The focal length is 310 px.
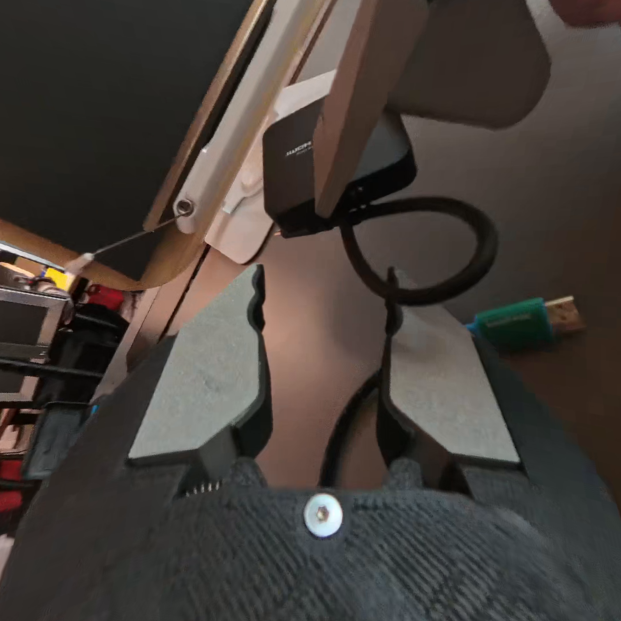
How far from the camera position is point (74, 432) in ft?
1.246

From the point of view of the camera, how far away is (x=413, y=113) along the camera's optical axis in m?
0.091

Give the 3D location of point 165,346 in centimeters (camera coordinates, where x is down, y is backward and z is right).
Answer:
(1.0, -9.1, -4.0)

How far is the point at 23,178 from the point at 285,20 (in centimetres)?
20.4

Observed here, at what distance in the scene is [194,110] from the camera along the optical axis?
0.707ft

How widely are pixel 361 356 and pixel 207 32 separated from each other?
0.239 meters

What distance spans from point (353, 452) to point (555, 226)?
0.486 feet

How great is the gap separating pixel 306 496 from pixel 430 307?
2.75 inches

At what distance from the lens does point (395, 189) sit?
11.3 centimetres

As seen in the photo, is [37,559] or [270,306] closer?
[37,559]

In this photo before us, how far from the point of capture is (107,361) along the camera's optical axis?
6.464 feet

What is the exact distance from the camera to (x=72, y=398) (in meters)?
1.413

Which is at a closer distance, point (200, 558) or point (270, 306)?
point (200, 558)

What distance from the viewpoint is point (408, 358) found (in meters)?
0.084

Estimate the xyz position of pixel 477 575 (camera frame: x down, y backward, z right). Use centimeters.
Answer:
(3.7, -4.4, 2.4)

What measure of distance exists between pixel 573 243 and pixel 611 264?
0.053 ft

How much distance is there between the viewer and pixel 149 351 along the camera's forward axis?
0.458 metres

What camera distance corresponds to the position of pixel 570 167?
134mm

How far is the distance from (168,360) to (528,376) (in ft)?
0.435

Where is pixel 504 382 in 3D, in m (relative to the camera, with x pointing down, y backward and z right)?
(0.018, -0.076, 0.048)
